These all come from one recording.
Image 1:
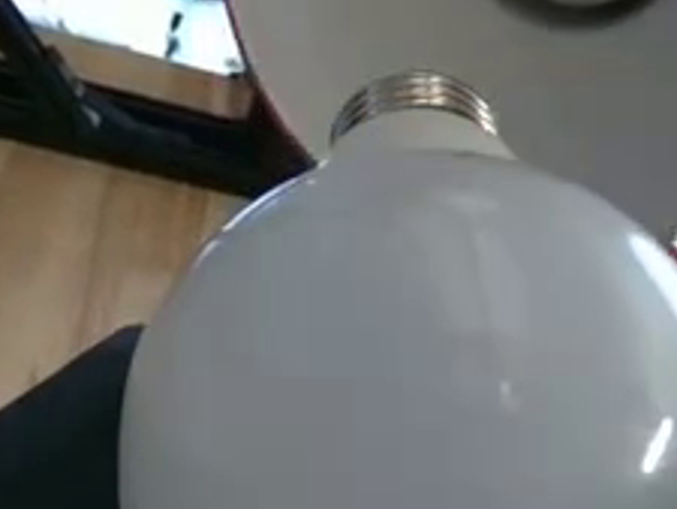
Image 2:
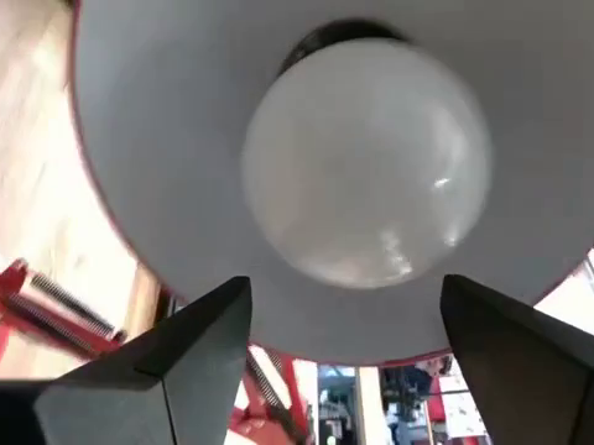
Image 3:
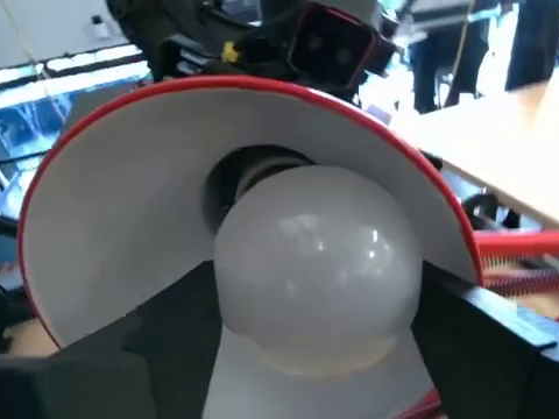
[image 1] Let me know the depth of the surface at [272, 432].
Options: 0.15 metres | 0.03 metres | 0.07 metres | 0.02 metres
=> 0.07 metres
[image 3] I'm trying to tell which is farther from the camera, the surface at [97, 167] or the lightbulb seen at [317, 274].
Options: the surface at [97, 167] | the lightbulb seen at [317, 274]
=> the surface at [97, 167]
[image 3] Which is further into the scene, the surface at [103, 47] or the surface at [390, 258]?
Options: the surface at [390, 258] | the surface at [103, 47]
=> the surface at [103, 47]
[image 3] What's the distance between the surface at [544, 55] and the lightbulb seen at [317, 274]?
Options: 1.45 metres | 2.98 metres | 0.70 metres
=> 1.45 metres
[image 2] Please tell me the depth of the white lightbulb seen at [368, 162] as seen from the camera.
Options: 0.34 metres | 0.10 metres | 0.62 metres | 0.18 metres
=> 0.10 metres
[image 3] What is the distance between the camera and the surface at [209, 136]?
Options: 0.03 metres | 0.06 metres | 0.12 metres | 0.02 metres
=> 0.12 metres
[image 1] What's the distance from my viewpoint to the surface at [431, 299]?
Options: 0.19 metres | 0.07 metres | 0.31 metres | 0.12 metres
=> 0.07 metres
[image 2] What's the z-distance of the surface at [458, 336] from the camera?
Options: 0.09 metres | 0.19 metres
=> 0.09 metres
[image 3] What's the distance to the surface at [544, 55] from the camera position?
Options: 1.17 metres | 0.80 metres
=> 1.17 metres
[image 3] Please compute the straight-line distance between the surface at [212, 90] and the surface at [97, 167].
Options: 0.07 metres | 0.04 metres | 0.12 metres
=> 0.04 metres
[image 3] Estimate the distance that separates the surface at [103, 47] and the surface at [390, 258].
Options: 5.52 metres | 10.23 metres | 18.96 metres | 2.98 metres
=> 2.98 metres
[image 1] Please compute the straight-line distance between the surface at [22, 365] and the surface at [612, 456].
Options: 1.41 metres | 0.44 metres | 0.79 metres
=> 0.44 metres
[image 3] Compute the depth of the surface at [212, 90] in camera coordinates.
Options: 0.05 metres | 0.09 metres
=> 0.09 metres
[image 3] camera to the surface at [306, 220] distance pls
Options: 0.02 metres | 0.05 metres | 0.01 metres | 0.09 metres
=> 0.09 metres
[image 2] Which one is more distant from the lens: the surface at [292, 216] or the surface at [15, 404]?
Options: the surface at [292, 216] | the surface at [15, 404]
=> the surface at [292, 216]
